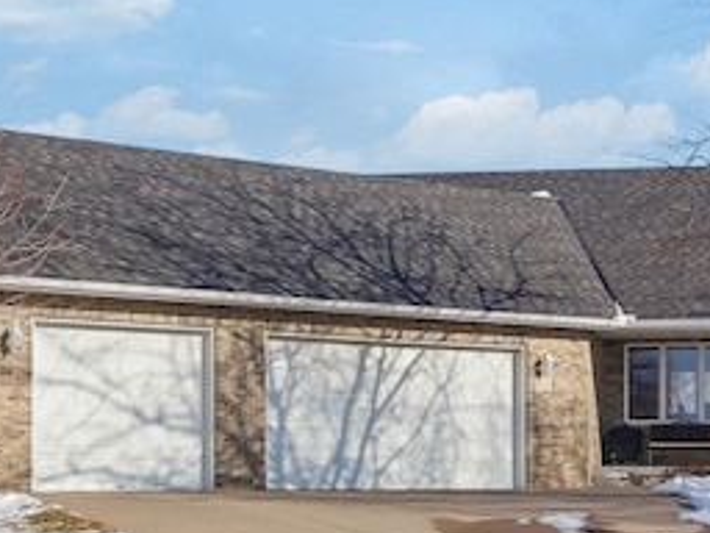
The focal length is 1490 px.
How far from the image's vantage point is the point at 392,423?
20.7m

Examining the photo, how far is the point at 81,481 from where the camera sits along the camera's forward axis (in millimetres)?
18180

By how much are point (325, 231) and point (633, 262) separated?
570 cm

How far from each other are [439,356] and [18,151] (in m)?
6.30

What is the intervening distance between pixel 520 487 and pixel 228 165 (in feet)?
22.0

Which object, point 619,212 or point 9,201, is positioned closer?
point 9,201

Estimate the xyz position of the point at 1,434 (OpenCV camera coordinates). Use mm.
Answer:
(-3958, 1911, 17510)

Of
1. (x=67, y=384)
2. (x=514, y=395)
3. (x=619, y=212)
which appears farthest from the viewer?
(x=619, y=212)

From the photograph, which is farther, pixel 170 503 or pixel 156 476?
pixel 156 476

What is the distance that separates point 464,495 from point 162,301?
4361mm

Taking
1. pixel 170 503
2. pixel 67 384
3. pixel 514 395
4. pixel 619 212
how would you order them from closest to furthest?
pixel 170 503, pixel 67 384, pixel 514 395, pixel 619 212

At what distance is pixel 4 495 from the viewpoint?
15.2 m

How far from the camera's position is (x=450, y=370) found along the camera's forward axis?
69.7ft

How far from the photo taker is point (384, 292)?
2066cm

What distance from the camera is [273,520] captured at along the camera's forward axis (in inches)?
528

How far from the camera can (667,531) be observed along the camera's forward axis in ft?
39.9

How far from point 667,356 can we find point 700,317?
1.51 meters

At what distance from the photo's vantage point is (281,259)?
20472mm

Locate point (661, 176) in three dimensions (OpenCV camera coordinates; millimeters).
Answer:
(5755, -1714, 27817)

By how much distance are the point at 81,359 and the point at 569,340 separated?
754cm

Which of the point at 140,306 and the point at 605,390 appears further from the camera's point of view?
the point at 605,390

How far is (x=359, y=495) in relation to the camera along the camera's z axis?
17.9 meters

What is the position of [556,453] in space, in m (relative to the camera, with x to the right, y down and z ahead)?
(2.93, 2.74, 21.63)
